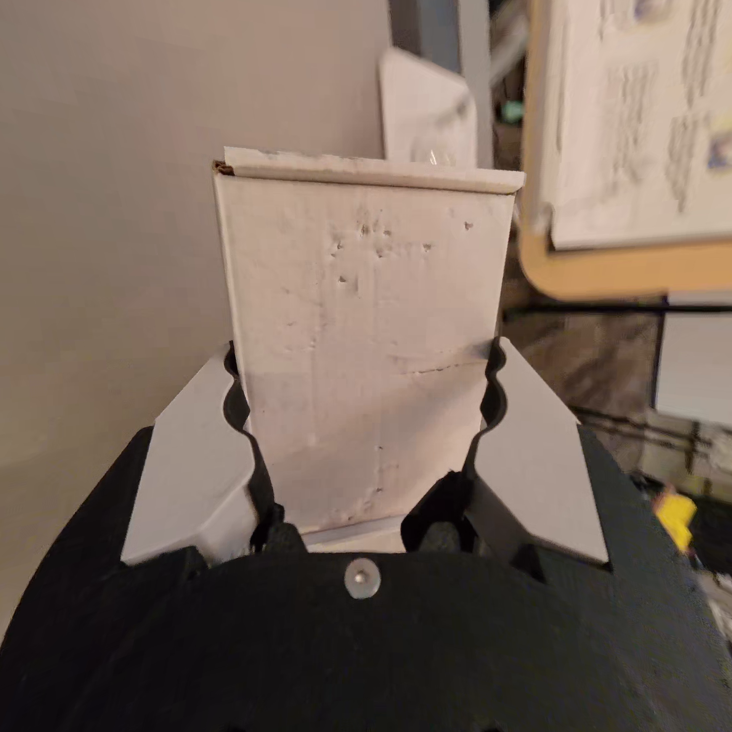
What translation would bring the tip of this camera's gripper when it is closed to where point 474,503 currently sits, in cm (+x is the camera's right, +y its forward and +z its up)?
(2.5, -8.1, -4.7)

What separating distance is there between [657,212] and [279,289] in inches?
13.39

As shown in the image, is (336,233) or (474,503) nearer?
(474,503)

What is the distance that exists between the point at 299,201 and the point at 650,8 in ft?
1.156

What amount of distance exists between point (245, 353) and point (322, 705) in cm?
9.3

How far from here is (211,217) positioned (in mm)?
279

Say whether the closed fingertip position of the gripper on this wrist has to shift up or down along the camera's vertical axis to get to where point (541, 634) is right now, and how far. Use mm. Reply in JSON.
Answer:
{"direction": "down", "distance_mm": 53}

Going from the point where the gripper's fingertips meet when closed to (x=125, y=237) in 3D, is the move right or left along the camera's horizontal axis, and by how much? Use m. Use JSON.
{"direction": "left", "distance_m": 0.195}

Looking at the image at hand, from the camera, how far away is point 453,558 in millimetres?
52

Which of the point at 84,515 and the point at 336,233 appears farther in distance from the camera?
the point at 336,233

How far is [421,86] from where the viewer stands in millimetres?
378

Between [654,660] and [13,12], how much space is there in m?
0.415

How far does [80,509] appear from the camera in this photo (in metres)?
0.063

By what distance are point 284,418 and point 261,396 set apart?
0.51 inches

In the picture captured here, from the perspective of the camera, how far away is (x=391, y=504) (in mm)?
149

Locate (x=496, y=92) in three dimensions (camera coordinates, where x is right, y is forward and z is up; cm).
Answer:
(64.7, 152.3, 135.6)

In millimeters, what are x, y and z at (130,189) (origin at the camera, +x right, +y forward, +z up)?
(-188, 245, 141)

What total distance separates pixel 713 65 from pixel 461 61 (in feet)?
0.934

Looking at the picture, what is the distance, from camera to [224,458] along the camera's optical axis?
0.074m

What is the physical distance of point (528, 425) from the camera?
84 millimetres

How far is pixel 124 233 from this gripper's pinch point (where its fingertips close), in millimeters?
236

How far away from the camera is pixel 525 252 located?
0.965ft

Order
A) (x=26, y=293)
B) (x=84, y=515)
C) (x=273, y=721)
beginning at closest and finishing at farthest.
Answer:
(x=273, y=721) → (x=84, y=515) → (x=26, y=293)

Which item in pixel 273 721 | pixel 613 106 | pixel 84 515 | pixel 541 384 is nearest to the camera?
pixel 273 721

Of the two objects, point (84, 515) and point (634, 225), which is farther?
point (634, 225)

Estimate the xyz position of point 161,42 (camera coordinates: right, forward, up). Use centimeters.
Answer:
(-16.1, 24.2, 25.5)

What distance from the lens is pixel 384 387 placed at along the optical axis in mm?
127
